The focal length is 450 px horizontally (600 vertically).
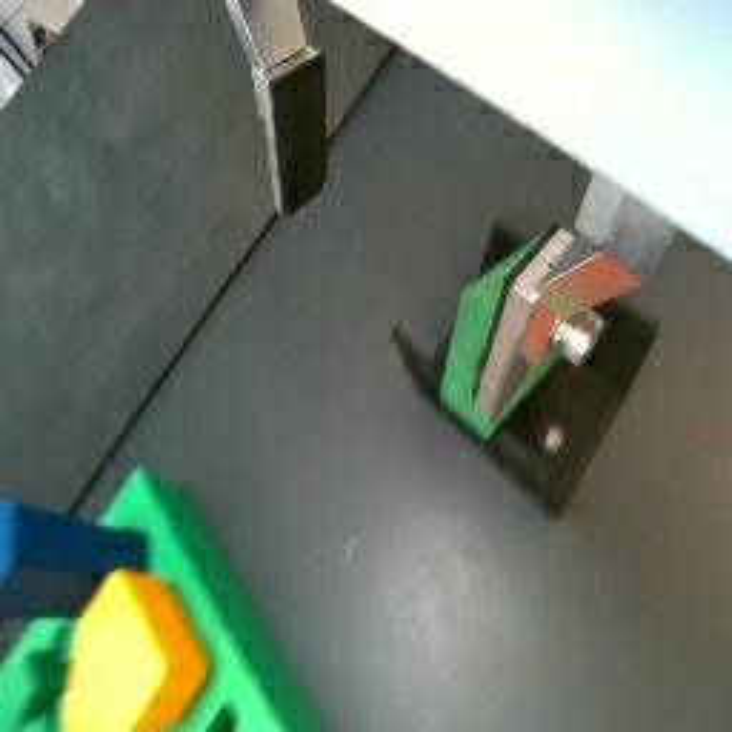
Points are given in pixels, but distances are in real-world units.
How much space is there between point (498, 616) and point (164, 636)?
204 mm

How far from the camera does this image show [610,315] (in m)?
0.285

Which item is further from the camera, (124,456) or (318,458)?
(124,456)

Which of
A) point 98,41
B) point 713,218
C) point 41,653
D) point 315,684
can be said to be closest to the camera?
point 713,218

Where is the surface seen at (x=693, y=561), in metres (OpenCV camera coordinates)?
(0.195, 0.084, 0.257)

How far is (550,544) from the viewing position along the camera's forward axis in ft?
0.936

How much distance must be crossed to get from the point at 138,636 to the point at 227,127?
0.336 metres

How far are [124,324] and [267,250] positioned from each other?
14.5cm

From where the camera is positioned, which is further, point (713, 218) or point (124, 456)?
point (124, 456)

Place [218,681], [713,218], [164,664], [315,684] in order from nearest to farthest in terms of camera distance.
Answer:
[713,218]
[164,664]
[218,681]
[315,684]

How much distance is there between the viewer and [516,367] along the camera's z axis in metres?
0.121

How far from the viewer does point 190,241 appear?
0.429 meters

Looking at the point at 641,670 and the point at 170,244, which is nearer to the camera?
the point at 641,670

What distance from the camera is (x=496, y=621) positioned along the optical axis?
283mm

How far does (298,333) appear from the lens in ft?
1.326

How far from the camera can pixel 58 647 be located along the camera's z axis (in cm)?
33.9

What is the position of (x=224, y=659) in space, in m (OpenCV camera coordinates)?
(-0.085, 0.139, 0.284)

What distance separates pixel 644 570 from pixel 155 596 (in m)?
0.300

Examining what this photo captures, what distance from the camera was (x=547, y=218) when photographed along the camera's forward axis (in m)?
0.355

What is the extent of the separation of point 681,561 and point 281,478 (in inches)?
10.77

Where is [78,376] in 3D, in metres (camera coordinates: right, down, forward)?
(-0.261, 0.005, 0.415)

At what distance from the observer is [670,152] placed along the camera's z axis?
6.2cm

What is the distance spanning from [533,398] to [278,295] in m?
0.237
